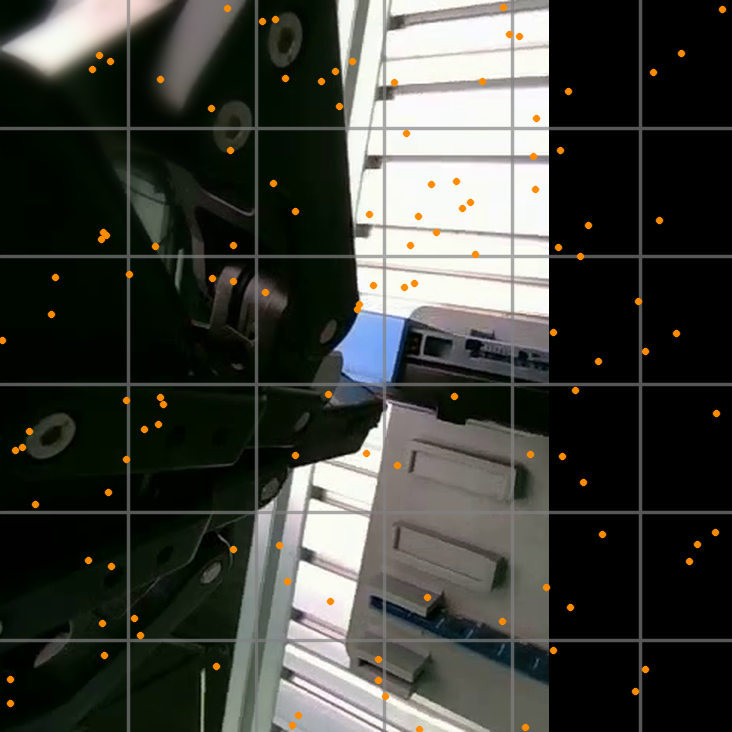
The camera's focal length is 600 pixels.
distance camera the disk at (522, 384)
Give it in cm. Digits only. 15.5
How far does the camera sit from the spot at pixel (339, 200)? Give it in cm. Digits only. 10.0
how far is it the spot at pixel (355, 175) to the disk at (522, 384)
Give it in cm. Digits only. 23.4
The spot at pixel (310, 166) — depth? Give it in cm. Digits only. 9.1
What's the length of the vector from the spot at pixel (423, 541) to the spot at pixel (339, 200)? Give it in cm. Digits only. 25.2
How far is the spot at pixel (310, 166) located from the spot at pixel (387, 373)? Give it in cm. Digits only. 9.1
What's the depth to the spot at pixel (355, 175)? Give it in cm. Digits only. 35.7
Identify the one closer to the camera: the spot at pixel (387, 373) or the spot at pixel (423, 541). spot at pixel (387, 373)
